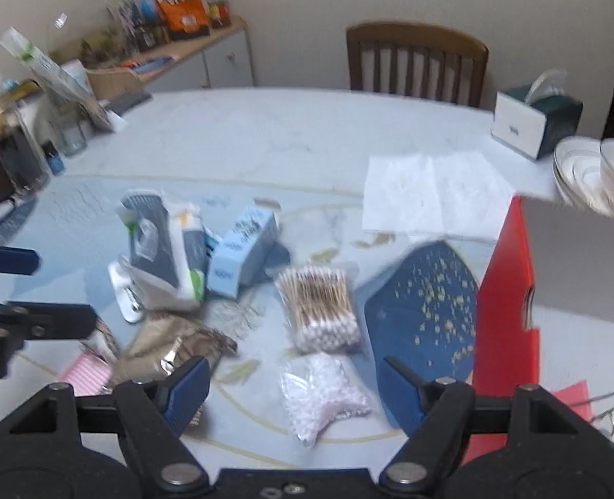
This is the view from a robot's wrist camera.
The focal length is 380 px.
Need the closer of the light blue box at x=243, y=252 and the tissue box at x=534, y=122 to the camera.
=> the light blue box
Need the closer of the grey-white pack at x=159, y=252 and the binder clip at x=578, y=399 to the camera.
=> the binder clip
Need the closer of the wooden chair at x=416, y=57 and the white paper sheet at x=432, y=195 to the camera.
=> the white paper sheet
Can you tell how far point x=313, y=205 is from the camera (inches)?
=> 15.5 in
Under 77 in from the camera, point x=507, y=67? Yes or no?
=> yes
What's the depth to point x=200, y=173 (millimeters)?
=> 456 mm
